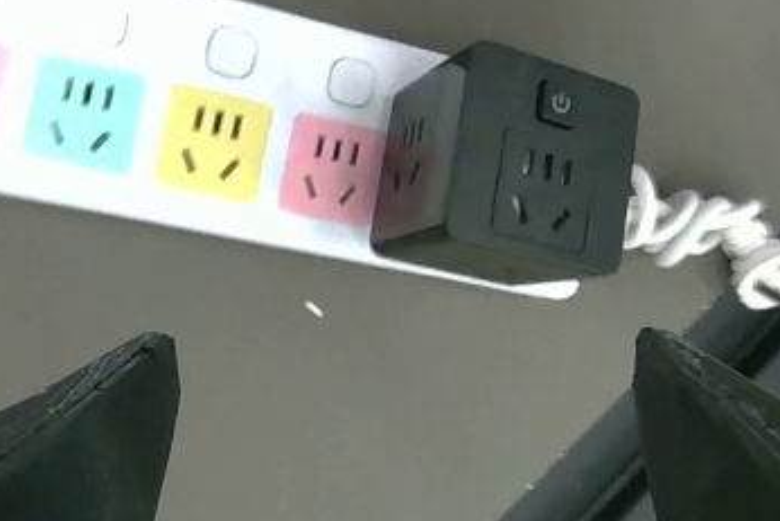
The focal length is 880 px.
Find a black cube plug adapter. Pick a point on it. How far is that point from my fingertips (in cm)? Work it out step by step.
Where the fingertips would meet: at (402, 354), depth ≈ 14.9 cm
Black cube plug adapter: at (508, 143), depth ≈ 25.6 cm
Forward = object depth − fingertip depth = 25.6 − 14.9 = 10.7 cm
Right of the fingertips ≈ 3.1 cm
Down from the fingertips ≈ -4.7 cm
Straight-line distance = √(forward² + right² + down²) = √(10.7² + 3.1² + (-4.7)²) = 12.1 cm
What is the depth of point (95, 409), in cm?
11.1
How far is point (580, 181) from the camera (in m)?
0.266
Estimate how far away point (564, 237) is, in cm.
26.5
